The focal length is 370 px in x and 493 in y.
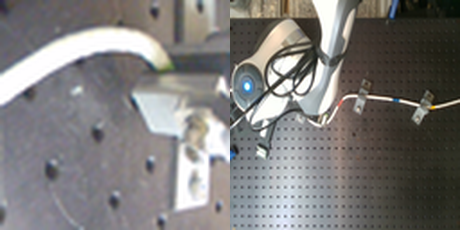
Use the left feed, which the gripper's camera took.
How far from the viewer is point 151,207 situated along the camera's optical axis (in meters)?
0.17

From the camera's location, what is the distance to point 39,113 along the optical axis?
125 mm

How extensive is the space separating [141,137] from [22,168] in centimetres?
5.8

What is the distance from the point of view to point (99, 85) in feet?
0.47

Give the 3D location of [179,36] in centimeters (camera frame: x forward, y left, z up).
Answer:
(17.8, -3.2, 2.9)

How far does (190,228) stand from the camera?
187 millimetres

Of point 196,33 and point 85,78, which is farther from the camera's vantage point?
point 196,33

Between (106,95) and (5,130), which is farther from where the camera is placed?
(106,95)

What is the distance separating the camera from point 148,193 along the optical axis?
0.539ft

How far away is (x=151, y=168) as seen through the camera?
0.17m

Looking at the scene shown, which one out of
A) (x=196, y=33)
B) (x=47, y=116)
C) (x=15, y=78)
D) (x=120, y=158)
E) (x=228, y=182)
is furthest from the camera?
(x=228, y=182)

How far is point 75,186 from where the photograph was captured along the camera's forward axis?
13.6cm

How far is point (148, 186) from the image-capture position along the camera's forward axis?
164 millimetres

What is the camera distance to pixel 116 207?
15.1cm

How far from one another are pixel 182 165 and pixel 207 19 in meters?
0.06

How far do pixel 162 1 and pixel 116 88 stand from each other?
0.142 ft

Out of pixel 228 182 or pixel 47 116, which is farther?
pixel 228 182

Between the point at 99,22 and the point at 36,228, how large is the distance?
6.4 cm

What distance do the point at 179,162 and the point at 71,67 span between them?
0.234 ft

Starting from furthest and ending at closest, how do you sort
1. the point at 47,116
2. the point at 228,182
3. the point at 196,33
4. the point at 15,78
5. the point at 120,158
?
the point at 228,182
the point at 196,33
the point at 120,158
the point at 47,116
the point at 15,78

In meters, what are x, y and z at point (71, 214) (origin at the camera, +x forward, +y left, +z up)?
(0.135, 0.016, -0.028)

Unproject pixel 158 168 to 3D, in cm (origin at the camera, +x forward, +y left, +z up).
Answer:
(16.9, -2.0, -1.9)

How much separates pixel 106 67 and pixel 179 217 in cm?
7.3
